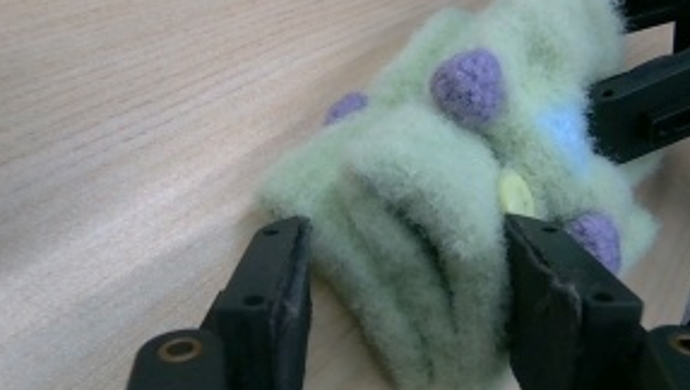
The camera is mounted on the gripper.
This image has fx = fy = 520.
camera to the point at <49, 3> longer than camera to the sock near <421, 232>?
yes

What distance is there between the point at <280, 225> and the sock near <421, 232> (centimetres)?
~2.5 cm

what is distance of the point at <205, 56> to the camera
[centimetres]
~13.1 cm

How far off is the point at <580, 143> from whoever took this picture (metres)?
~0.109 m

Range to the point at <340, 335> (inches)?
~4.2 in

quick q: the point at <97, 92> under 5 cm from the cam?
no

